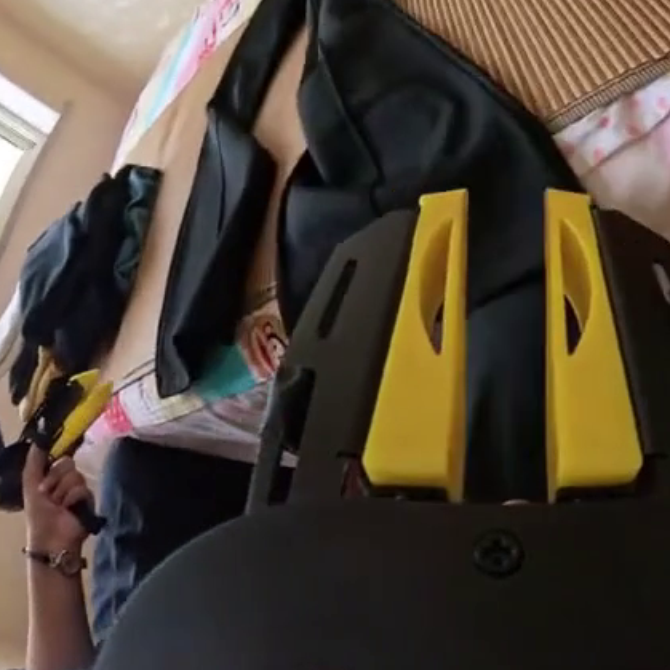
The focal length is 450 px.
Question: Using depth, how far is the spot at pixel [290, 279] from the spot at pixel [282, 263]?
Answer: about 2 centimetres

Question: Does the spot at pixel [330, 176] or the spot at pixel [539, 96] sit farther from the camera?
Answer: the spot at pixel [330, 176]

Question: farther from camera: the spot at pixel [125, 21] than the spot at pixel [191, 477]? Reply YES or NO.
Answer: YES

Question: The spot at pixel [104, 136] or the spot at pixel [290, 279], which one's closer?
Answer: the spot at pixel [290, 279]

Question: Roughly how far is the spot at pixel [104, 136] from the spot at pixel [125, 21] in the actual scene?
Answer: about 54 centimetres

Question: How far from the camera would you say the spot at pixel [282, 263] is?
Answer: about 39 centimetres

